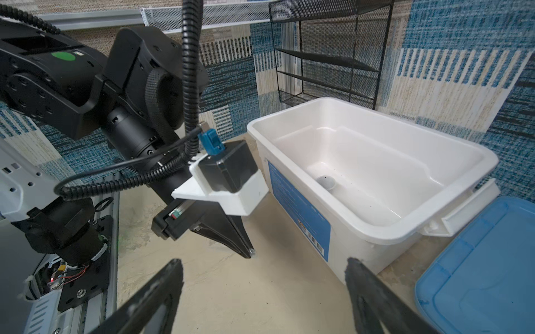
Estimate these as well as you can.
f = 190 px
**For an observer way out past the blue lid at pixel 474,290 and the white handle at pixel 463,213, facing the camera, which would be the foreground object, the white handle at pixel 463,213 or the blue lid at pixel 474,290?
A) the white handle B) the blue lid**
B) the blue lid

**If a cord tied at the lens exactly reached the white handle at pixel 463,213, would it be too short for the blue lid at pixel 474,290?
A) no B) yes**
B) yes

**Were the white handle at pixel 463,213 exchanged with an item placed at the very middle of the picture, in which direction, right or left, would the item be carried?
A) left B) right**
B) right

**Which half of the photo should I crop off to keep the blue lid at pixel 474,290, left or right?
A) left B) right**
A) left

